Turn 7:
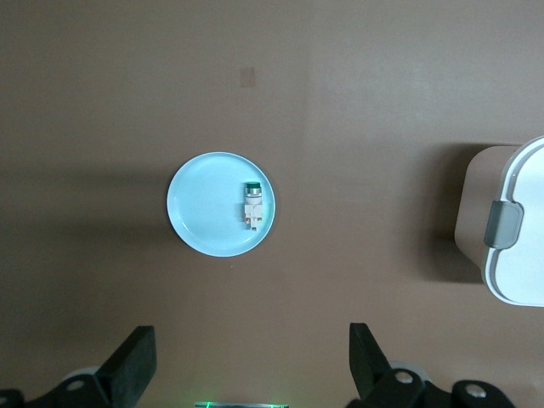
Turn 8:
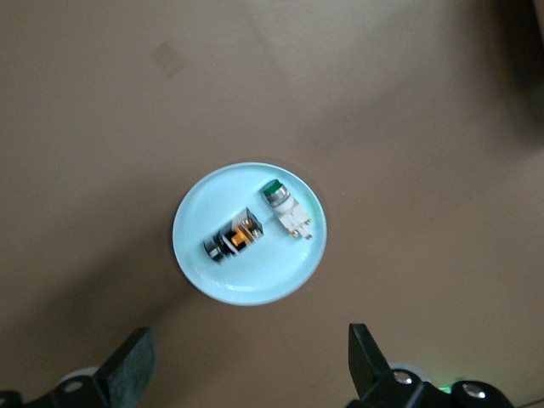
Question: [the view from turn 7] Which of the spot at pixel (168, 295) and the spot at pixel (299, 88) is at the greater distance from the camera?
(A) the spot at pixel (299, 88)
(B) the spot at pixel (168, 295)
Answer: B

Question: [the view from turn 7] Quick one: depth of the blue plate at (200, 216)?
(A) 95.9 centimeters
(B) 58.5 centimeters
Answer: B

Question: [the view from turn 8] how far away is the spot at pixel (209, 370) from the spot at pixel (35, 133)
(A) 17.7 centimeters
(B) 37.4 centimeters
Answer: B

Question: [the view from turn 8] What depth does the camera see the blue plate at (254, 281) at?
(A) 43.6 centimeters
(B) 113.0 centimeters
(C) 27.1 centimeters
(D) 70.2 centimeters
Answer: A

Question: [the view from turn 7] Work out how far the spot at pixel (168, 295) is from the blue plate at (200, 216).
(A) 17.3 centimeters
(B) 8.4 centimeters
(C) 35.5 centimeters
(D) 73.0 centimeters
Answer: A

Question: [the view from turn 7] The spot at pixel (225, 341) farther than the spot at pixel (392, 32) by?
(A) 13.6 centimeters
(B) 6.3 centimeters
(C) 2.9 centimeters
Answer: A

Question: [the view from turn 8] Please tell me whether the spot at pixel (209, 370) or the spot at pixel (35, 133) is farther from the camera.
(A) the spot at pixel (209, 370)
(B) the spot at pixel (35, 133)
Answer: A

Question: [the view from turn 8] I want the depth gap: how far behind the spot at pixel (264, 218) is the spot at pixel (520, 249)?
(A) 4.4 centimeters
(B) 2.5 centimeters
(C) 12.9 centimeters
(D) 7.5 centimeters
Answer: D

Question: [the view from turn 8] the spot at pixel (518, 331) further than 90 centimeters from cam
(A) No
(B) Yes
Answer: A

